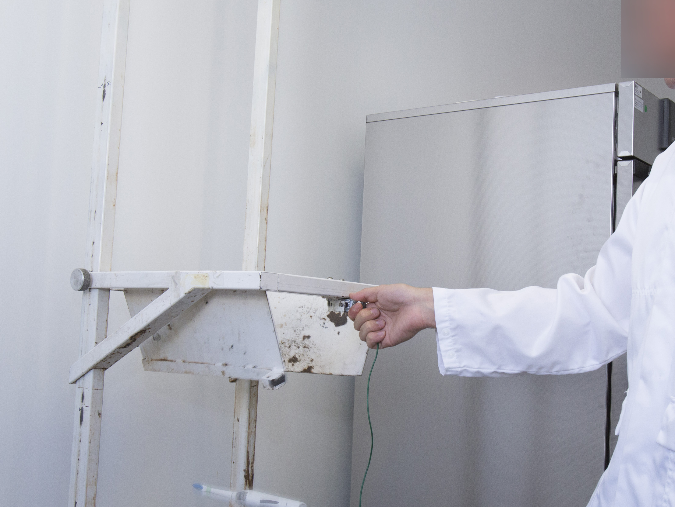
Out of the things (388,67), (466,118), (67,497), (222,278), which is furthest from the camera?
(388,67)

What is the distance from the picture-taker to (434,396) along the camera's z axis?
72.9 inches

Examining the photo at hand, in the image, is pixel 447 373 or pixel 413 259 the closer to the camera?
pixel 447 373

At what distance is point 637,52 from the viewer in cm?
104

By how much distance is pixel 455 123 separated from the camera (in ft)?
6.21

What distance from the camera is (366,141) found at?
2.08 meters

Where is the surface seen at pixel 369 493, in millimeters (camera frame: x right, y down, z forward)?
(80, 591, 1946)

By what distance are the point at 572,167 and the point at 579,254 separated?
19cm

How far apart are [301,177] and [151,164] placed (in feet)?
1.47

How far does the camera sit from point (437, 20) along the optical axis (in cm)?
245

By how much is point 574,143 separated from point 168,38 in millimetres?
884

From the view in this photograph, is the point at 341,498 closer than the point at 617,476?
No

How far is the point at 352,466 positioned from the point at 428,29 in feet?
4.28

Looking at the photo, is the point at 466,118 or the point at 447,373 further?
the point at 466,118

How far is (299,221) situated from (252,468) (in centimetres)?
72

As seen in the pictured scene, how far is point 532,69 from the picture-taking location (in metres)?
2.94

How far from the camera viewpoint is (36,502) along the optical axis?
144cm

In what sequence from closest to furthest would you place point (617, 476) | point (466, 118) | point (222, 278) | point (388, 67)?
point (617, 476)
point (222, 278)
point (466, 118)
point (388, 67)

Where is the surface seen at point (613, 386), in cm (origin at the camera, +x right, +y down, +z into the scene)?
(58, 28, 162)

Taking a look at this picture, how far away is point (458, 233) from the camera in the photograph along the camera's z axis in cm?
187

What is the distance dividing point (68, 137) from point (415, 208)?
81 cm

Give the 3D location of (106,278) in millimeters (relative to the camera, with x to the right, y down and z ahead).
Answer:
(-369, 41, 1324)

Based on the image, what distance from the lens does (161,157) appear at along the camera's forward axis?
65.8 inches
